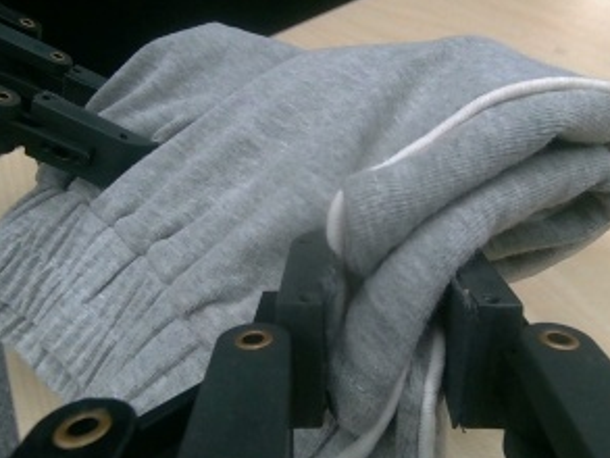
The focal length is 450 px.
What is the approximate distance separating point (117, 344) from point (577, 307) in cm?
18.4

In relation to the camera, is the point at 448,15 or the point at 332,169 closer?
the point at 332,169

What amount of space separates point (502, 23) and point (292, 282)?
1.173 feet

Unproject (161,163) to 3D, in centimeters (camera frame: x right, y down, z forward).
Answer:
(-5.0, -2.3, 16.3)

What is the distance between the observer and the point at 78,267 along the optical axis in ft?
0.541

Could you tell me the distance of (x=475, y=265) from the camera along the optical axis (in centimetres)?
8.6

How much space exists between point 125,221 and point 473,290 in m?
0.126

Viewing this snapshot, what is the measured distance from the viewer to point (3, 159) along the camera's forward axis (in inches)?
13.35

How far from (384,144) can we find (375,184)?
0.039m

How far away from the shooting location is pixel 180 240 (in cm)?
14.4

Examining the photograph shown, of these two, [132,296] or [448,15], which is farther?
[448,15]

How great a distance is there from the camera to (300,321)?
0.074m

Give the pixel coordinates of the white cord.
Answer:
[431, 386]

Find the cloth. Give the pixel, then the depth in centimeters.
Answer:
(240,182), 14.8 centimeters

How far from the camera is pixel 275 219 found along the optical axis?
0.123 m

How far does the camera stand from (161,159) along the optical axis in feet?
0.536

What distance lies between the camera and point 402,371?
0.082m

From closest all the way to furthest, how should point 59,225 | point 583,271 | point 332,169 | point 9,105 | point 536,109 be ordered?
point 536,109
point 332,169
point 9,105
point 59,225
point 583,271

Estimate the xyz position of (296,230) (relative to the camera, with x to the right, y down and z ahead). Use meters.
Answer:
(-0.002, 0.000, 0.119)
